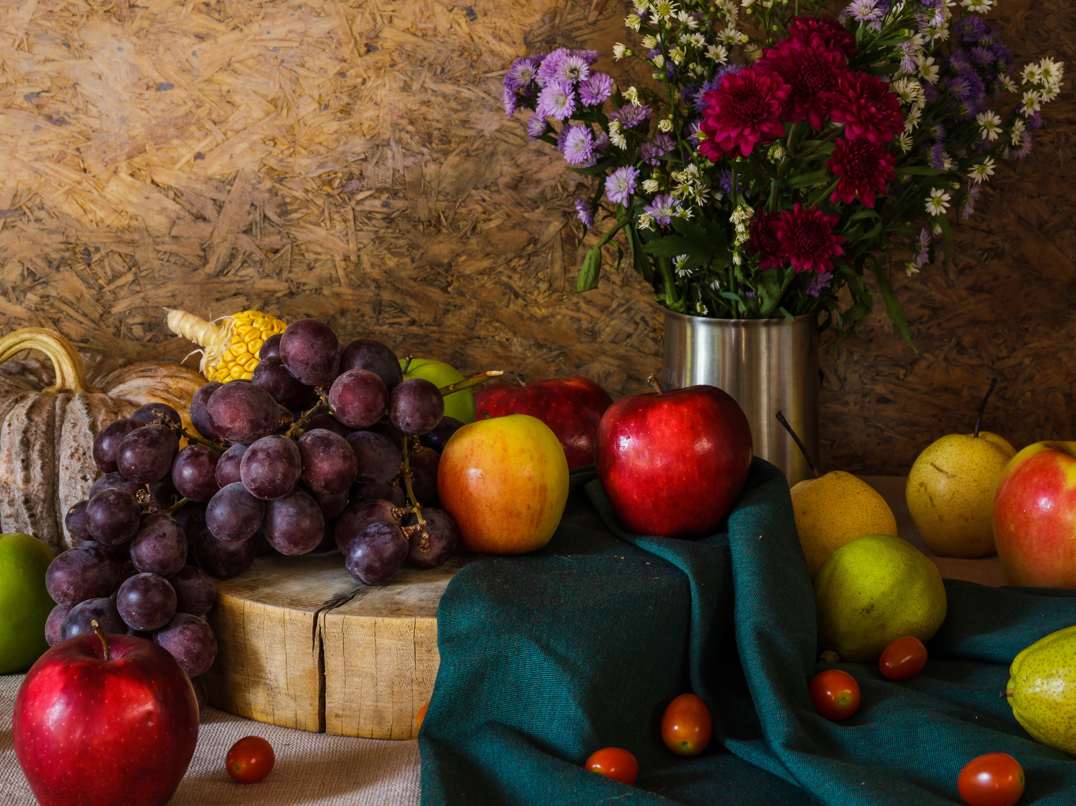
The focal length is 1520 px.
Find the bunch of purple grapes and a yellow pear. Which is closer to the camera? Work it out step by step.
Bunch of purple grapes: at (321, 459), depth ≈ 68.2 cm
Yellow pear: at (959, 490), depth ≈ 86.8 cm
Depths: 68.2 < 86.8
Answer: bunch of purple grapes
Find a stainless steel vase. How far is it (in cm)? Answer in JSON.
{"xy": [754, 376], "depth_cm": 86.3}
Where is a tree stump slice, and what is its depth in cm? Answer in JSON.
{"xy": [328, 645], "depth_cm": 66.7}
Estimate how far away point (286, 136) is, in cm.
97.6
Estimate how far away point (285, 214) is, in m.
0.99
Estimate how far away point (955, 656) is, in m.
0.73
